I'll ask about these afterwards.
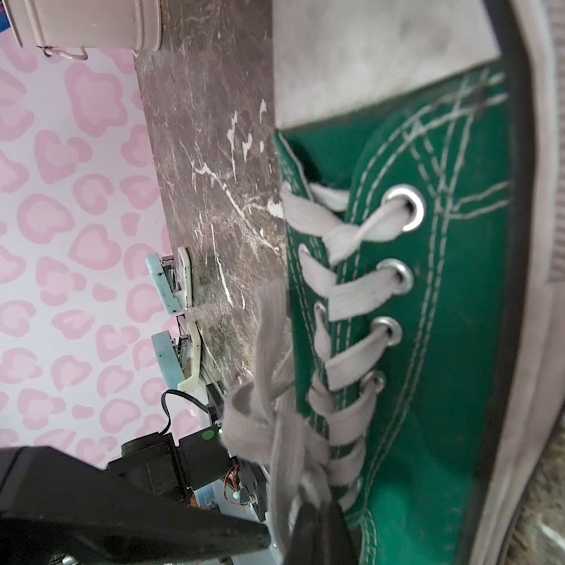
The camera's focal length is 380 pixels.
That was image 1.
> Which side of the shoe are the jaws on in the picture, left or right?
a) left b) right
a
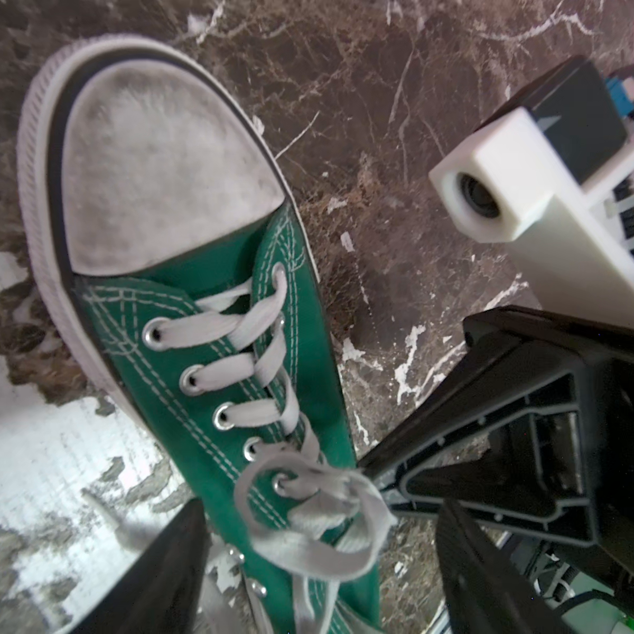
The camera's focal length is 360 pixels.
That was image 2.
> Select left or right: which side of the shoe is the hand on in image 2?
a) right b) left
a
